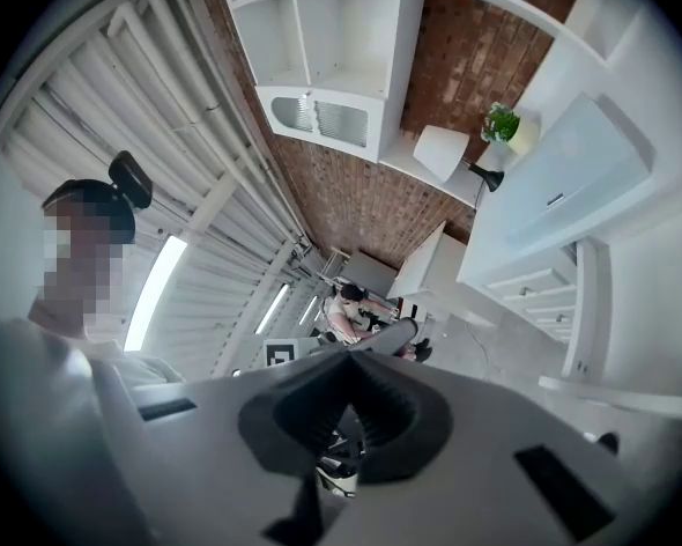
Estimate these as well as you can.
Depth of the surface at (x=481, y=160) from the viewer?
Approx. 58 cm
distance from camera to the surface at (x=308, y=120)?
Approx. 66 cm
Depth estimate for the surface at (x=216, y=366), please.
Approx. 303 cm
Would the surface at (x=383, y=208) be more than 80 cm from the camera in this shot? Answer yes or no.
Yes
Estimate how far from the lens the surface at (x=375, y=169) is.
Approx. 116 cm
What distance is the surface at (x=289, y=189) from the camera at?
Approx. 219 cm
